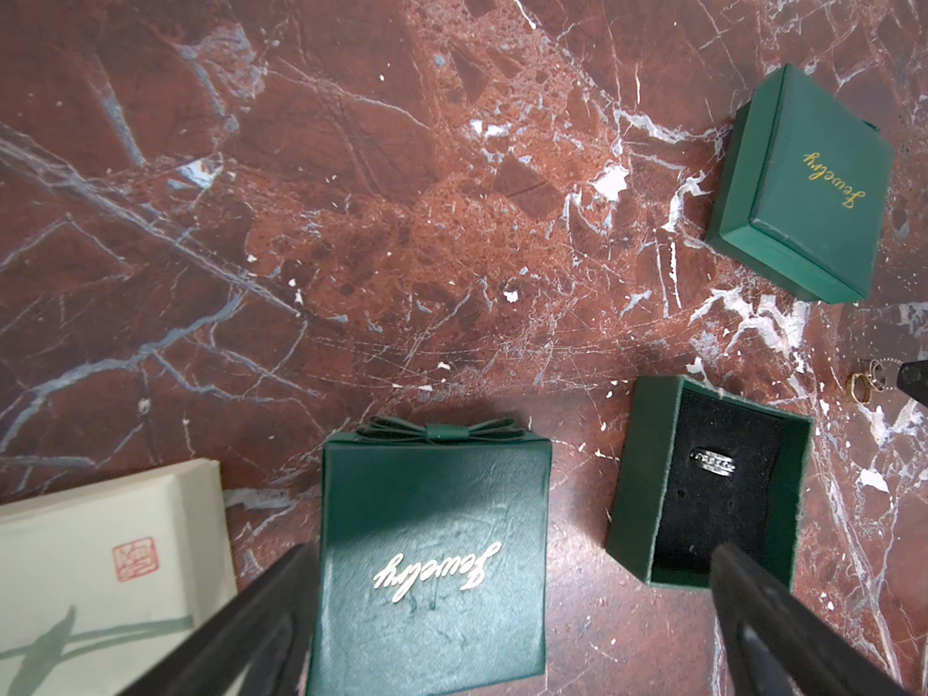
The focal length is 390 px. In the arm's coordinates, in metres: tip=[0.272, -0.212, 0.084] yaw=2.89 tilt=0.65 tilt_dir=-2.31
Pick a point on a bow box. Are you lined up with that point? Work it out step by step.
Bow box: at (433, 527)
Going straight down, the gripper lands at: (470, 507)
Error right in the image ≈ -0.013 m
Error up in the image ≈ -0.006 m
Image right, in the arm's axes = (cos(yaw), sin(yaw)) = (cos(2.89), sin(2.89)) = (-0.969, 0.249)
Image up, in the arm's axes = (-sin(yaw), cos(yaw)) = (-0.249, -0.969)
Move = error right × image right + error up × image up = -0.013 × (-0.969, 0.249) + (-0.006) × (-0.249, -0.969) = (0.014, 0.003) m
Target = tip + move = (0.272, -0.212) + (0.014, 0.003) = (0.286, -0.209) m
Distance to move = √(0.014² + 0.003²) = 0.014 m
Lined up (within 0.02 m)? 0.014 < 0.02, so yes
